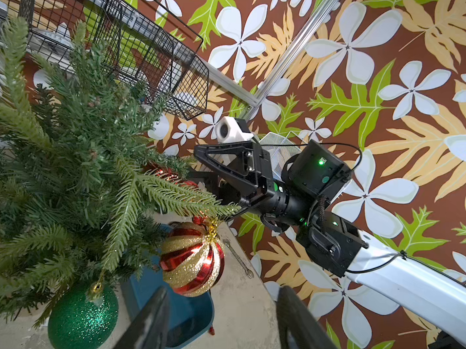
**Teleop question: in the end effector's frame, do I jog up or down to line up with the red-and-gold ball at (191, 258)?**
down

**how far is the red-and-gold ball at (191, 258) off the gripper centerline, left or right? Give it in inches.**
left by 1.3 inches

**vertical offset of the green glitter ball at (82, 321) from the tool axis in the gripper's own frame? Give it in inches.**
down by 4.0 inches

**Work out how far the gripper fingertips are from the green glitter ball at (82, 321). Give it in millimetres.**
~168 millimetres

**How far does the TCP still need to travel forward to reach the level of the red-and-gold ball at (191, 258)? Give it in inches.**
~3.8 inches

